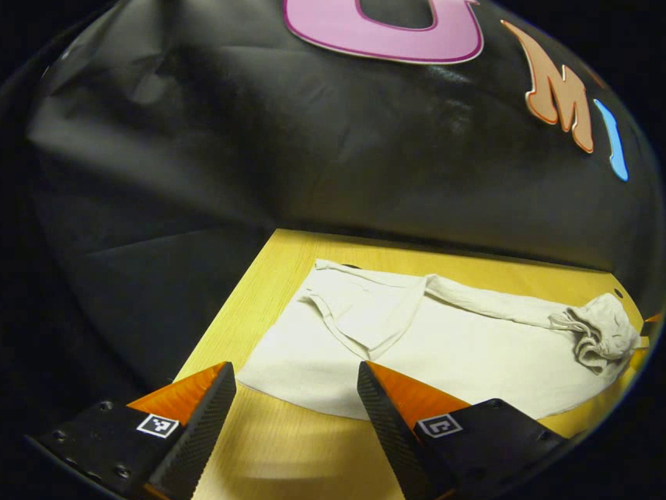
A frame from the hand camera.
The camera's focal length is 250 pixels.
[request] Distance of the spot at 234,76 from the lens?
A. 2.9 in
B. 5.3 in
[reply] A
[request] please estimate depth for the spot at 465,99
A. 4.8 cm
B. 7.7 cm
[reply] B
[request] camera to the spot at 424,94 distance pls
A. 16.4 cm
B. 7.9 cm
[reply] B
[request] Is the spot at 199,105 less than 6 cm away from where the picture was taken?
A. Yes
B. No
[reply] B
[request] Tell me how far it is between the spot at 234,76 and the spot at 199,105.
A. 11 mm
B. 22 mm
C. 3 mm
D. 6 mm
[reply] B
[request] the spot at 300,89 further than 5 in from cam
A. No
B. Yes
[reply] A
